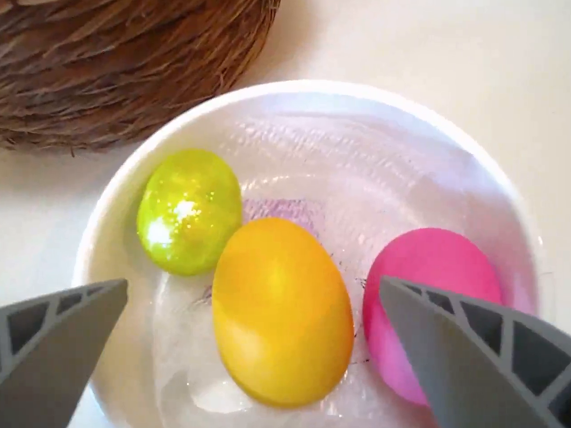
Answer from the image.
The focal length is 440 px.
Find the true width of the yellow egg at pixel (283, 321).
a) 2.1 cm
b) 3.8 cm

b) 3.8 cm

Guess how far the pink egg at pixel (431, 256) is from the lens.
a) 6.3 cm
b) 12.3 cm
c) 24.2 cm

b) 12.3 cm

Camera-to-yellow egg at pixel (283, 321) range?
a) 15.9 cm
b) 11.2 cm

b) 11.2 cm

